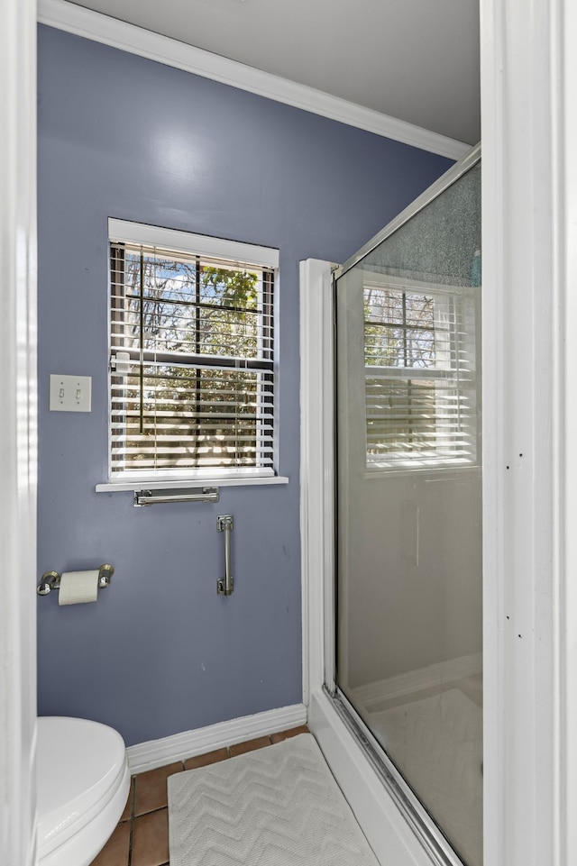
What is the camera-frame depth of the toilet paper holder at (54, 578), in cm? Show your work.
Opposite edges: (37, 584), (113, 575)
True size across the view ≈ 23.8 cm
Apparent size = √((113 − 37)² + (584 − 575)²) = 77 px
Focal length ≈ 440 px
Depth = focal length × true size / apparent size = 440 × 23.8 / 77 = 136.0 cm
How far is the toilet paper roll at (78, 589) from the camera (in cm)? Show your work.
Opposite edges: (58, 588), (98, 588)
True size across the view ≈ 12.1 cm
Apparent size = 98 − 58 = 40 px
Depth = focal length × true size / apparent size = 440 × 12.1 / 40 = 133.1 cm
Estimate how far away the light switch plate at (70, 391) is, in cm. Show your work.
Opposite edges: (49, 392), (91, 392)
True size across the view ≈ 13.7 cm
Apparent size = 91 − 49 = 42 px
Depth = focal length × true size / apparent size = 440 × 13.7 / 42 = 143.5 cm
